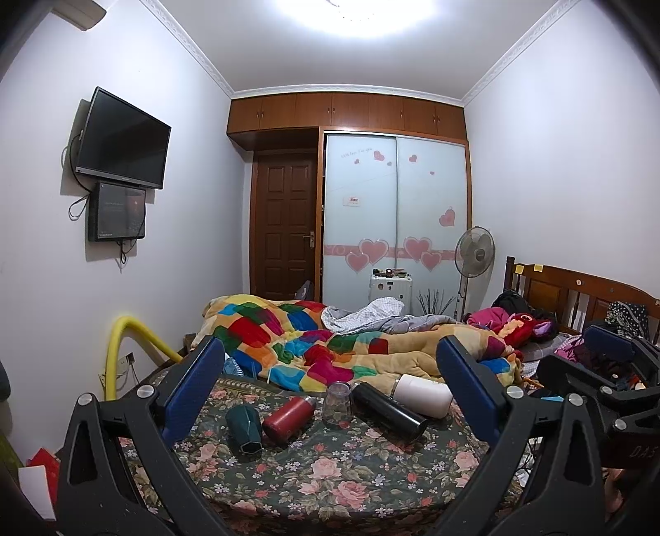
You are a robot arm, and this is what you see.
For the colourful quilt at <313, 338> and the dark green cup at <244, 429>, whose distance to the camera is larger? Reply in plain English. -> It would be the colourful quilt.
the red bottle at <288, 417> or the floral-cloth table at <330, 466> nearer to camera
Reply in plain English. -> The floral-cloth table, it seems.
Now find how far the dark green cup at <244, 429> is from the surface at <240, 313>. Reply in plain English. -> I get 722 mm.
